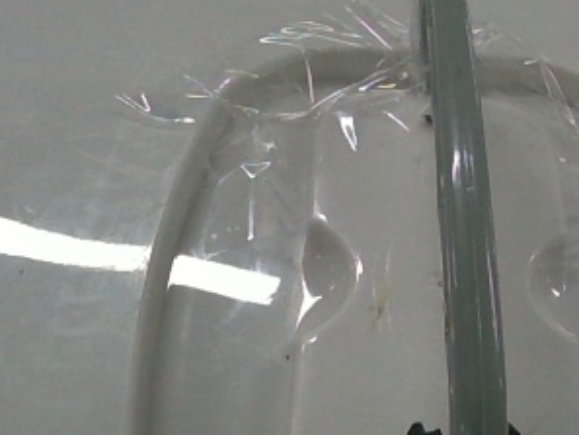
Q1. Which one is farther, camera-wise: the spot at pixel [303, 406] or the spot at pixel [16, 108]? Answer in JSON.
A1. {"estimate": "spot at pixel [16, 108]"}

Q2. How far does the camera sit from the spot at pixel [291, 172], in inches? Answer in JSON.
A2. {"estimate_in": 6.2}

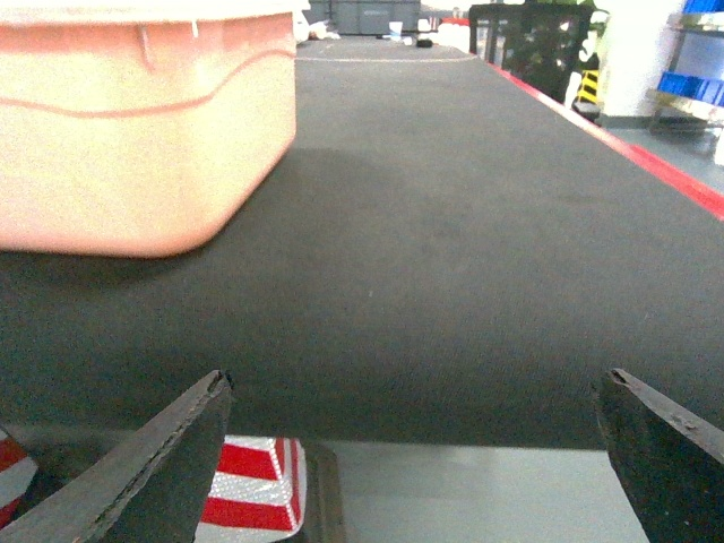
Q3. Which one is farther, camera-wise: the spot at pixel [299, 152] or the spot at pixel [654, 290]? Answer in JSON.
A3. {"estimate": "spot at pixel [299, 152]"}

Q4. How far does the camera sit from the spot at pixel [96, 45], in inches? Answer in JSON.
A4. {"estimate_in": 8.4}

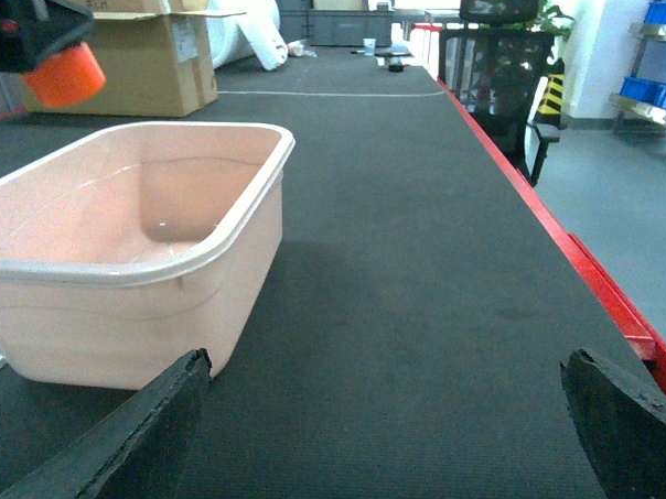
Q5. Which one is farther, camera-wise: the spot at pixel [329, 203] or the spot at pixel [257, 324]? Answer in JSON.
A5. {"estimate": "spot at pixel [329, 203]"}

Q6. How far does the camera sit from the spot at pixel [245, 219], in inches? Answer in JSON.
A6. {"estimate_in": 13.1}

